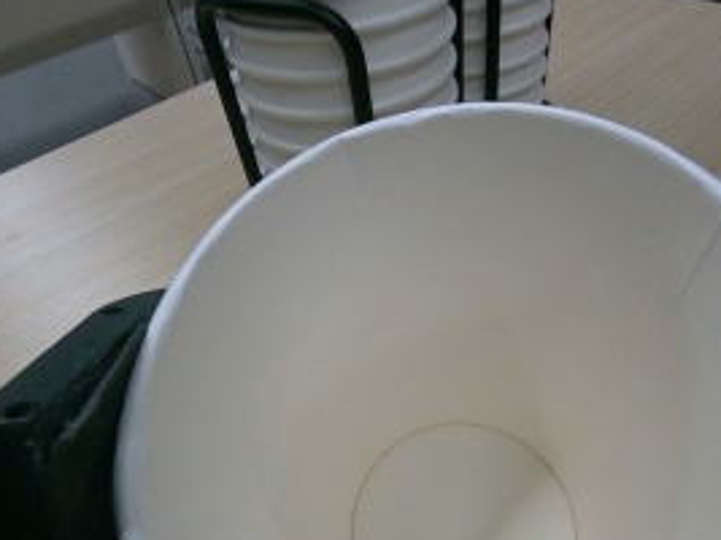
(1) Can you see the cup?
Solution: yes
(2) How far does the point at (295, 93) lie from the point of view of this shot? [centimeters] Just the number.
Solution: 19.9
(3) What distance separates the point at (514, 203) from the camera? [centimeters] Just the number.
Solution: 9.0
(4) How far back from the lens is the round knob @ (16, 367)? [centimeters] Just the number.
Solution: not found
